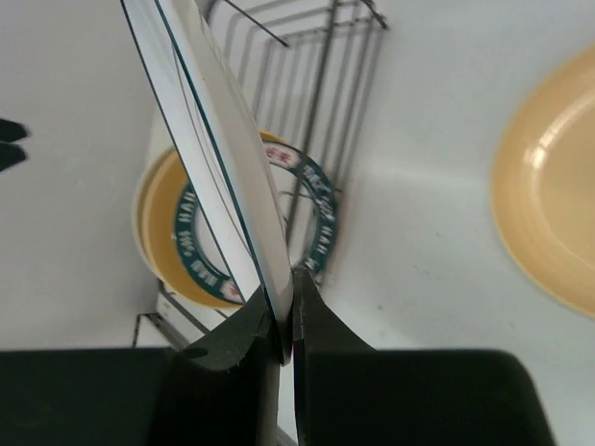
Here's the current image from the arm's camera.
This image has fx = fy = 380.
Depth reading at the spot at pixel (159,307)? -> 31.5in
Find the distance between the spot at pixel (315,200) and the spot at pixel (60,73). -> 22.6in
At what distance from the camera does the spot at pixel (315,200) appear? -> 16.5in
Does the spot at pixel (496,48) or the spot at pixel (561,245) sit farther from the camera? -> The spot at pixel (496,48)
